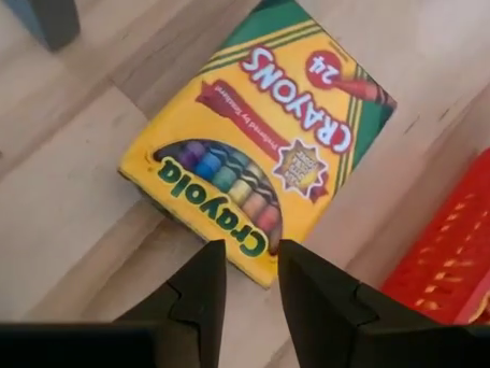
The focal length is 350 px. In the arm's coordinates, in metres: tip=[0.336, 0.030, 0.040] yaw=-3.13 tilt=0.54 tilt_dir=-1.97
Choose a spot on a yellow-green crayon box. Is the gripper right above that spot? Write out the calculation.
Yellow-green crayon box: at (268, 140)
Where the gripper would land: (237, 256)
Error right in the image ~ 0.011 m
Error up in the image ~ 0.044 m
Image right, in the arm's axes = (cos(yaw), sin(yaw)) = (cos(-3.13), sin(-3.13)) = (-1.000, -0.012)
Image up, in the arm's axes = (-sin(yaw), cos(yaw)) = (0.012, -1.000)
Move = error right * image right + error up * image up = 0.011 * (-1.000, -0.012) + 0.044 * (0.012, -1.000) = (-0.010, -0.044) m
Target = tip + move = (0.336, 0.030) + (-0.010, -0.044) = (0.326, -0.014) m
Length of the move = sqrt((-0.010)**2 + (-0.044)**2) = 0.045 m
Lined up (within 0.02 m)? 0.045 >= 0.02, so no
